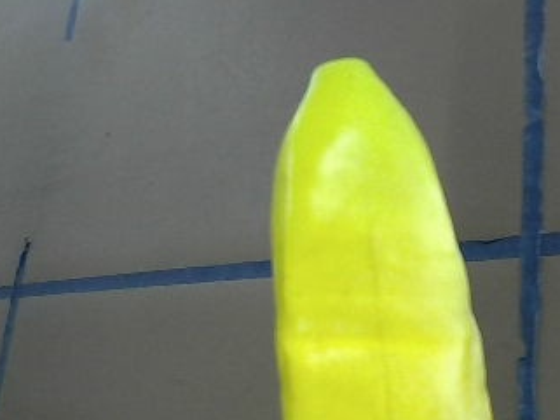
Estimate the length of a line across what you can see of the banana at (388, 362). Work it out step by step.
Physical size ≈ 3.2 cm
Edges: (280, 372), (483, 355)
Size in pixels = √((483 - 280)² + (372 - 355)²) = 204 px
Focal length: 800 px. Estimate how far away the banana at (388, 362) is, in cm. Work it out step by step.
Distance from the camera = focal length · physical size / size in pixels = 800 · 3.2 / 204 = 12.5 cm
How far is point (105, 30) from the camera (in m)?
0.57
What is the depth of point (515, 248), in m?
0.35
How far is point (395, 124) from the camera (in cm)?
13.5
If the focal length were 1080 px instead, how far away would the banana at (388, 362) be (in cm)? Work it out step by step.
Distance from the camera = focal length · physical size / size in pixels = 1080 · 3.2 / 204 = 16.9 cm
